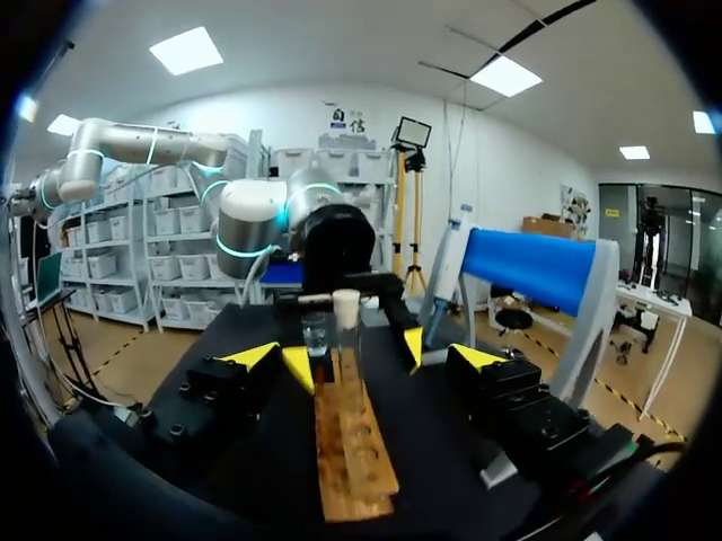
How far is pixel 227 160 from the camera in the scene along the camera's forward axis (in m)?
1.567

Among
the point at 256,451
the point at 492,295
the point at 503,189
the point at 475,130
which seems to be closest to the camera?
the point at 256,451

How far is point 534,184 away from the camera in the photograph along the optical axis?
282.4 cm

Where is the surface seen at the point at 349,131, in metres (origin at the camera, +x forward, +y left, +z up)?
(2.228, 0.178, 1.391)

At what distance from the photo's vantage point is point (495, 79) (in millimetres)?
1633

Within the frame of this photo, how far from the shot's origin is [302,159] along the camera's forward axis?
1692 mm

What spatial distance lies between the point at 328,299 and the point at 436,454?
0.239 metres

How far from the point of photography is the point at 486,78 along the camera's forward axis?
65.57 inches

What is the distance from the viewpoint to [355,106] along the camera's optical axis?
2187 mm

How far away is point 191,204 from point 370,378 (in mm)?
2552

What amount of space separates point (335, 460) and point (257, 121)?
274.7 centimetres

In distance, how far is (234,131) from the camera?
1.974 m

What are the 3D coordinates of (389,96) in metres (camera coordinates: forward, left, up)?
(2.230, -0.271, 1.915)

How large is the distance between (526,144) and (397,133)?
2.628 meters

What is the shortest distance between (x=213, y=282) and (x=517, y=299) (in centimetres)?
284.4

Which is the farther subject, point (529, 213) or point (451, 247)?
point (529, 213)

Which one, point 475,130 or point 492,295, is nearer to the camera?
point 492,295

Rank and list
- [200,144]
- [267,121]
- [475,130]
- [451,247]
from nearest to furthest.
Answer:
[451,247], [200,144], [267,121], [475,130]

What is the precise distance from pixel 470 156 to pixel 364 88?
1516mm

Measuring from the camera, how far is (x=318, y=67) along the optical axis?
1.745 metres

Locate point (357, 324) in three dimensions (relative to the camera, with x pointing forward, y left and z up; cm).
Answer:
(18.4, 0.7, -4.8)

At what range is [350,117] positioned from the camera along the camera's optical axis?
2200mm

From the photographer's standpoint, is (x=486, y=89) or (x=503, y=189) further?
(x=503, y=189)
